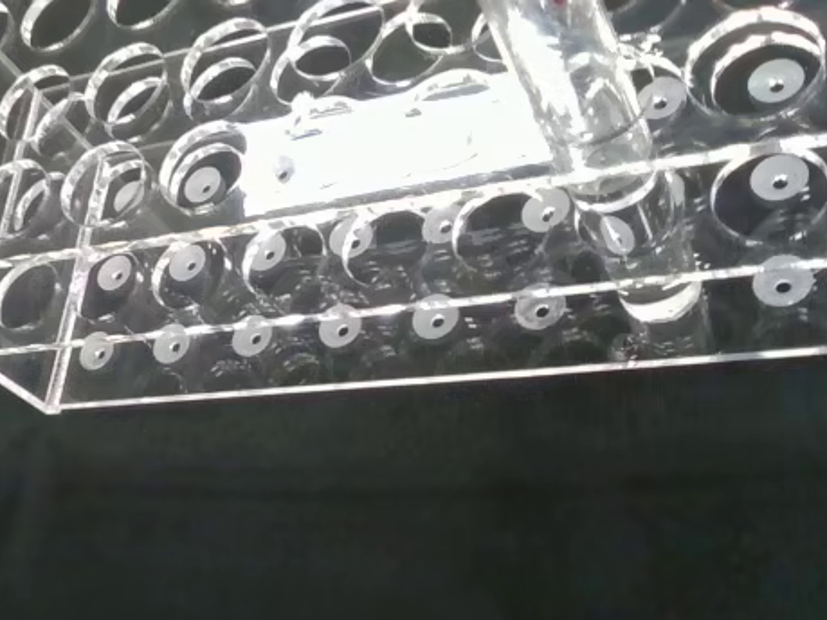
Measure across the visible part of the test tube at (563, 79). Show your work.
Actual span ≈ 1.5 cm
Opposite edges: (529, 95), (620, 53)
Apparent span = sqrt((620 - 529)^2 + (95 - 53)^2) = 100 px
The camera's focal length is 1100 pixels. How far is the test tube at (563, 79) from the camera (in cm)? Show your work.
Depth = focal length * actual span / apparent span = 1100 * 1.5 / 100 = 16.5 cm
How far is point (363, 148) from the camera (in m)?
0.215
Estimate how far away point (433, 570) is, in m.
0.232
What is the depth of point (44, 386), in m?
0.300
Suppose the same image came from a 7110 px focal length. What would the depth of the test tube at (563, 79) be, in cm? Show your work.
Depth = focal length * actual span / apparent span = 7110 * 1.5 / 100 = 106.7 cm
